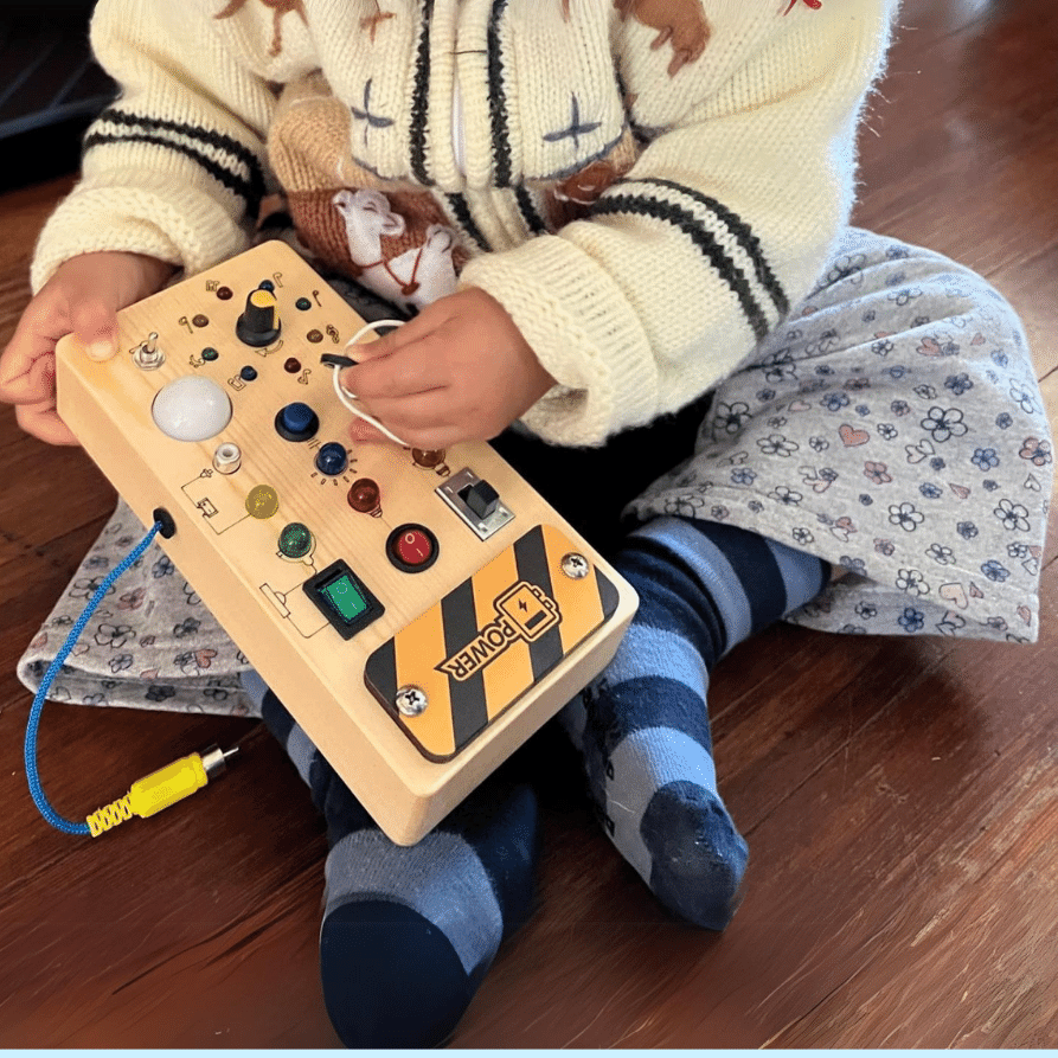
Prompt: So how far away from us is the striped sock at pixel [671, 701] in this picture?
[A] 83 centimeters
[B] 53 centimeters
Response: B

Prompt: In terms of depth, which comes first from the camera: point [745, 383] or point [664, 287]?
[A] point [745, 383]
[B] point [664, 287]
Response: B

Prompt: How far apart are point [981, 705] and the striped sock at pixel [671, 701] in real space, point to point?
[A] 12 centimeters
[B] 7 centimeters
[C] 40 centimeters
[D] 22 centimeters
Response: A

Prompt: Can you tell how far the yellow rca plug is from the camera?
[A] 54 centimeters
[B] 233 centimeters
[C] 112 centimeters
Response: A

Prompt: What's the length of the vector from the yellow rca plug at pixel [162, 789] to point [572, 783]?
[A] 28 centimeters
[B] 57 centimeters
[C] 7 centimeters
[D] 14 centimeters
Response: D

